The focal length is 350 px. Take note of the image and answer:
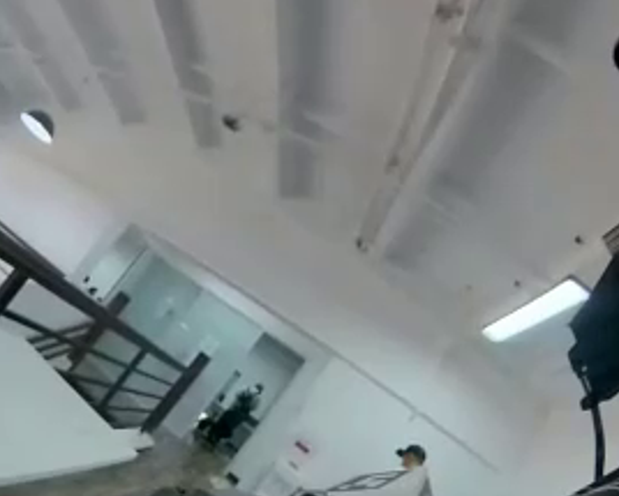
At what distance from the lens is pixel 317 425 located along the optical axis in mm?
3842

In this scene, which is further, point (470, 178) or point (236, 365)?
point (236, 365)

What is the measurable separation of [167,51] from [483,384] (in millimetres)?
5796

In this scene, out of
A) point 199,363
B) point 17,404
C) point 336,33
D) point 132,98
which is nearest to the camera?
point 17,404

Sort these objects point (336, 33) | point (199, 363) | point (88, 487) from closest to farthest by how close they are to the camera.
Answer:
point (88, 487), point (336, 33), point (199, 363)

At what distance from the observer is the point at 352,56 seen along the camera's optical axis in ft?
10.87

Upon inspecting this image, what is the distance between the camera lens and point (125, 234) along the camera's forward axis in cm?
569.4

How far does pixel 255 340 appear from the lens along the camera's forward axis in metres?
6.06

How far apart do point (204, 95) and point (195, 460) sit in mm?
5362

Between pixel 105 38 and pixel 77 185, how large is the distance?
247.5 cm

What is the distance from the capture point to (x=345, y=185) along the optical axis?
15.513ft

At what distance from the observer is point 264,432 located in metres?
5.38

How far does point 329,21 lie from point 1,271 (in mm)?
5813

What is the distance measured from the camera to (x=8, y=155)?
201.04 inches

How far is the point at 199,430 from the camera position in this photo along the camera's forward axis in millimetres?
5288

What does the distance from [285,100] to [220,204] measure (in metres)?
1.90

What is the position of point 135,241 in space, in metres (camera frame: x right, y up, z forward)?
(-3.047, 0.216, 5.751)

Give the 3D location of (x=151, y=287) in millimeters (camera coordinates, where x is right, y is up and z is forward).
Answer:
(-2827, -660, 5886)

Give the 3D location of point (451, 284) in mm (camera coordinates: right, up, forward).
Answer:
(1860, -431, 4772)

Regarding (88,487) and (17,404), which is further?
(88,487)

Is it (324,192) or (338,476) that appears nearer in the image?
(338,476)

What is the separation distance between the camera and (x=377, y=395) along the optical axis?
164.13 inches

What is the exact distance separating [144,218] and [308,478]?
4224 millimetres
